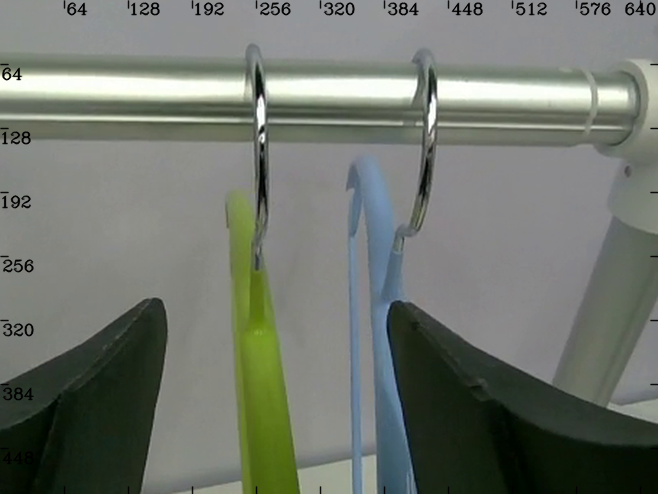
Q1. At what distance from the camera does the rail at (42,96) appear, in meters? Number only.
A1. 0.122

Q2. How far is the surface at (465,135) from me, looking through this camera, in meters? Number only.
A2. 0.142

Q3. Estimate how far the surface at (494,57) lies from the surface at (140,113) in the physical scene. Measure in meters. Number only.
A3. 0.375

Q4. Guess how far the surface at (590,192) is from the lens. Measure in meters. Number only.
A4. 0.553

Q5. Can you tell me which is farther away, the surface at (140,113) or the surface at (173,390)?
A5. surface at (173,390)

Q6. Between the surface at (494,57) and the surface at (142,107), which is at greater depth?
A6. surface at (494,57)

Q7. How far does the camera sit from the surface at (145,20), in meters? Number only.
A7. 0.349

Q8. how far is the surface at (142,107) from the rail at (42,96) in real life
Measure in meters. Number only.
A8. 0.022

